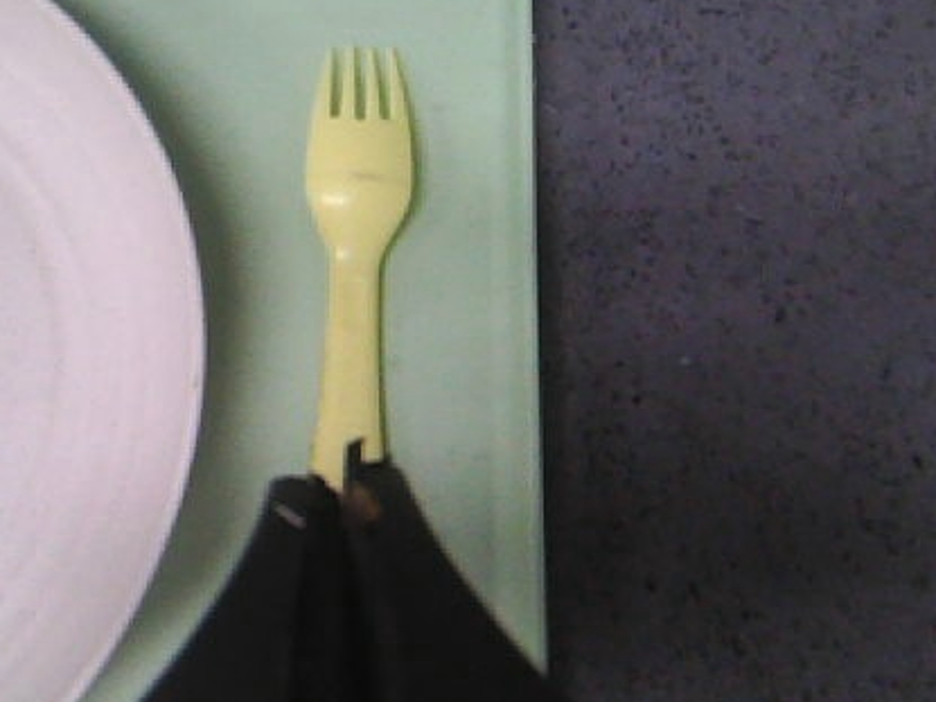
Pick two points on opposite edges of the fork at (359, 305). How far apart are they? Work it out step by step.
True size ≈ 9.9 cm
Edge pixels: (359, 50), (359, 454)
Size in the image = 454 - 50 = 404 px
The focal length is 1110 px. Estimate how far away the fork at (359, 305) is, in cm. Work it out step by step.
Depth = focal length × true size / size in the image = 1110 × 9.9 / 404 = 27.2 cm
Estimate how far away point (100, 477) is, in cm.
25.0
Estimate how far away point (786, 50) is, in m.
0.274
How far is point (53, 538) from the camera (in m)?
0.248
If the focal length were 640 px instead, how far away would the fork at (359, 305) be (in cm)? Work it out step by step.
Depth = focal length × true size / size in the image = 640 × 9.9 / 404 = 15.7 cm
